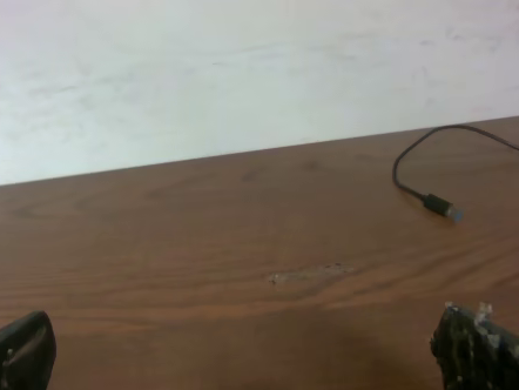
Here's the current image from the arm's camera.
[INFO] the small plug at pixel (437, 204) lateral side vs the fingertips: right
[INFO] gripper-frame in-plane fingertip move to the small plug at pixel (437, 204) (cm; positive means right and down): (21.5, 9.5)
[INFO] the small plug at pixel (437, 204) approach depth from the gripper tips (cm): 30.7
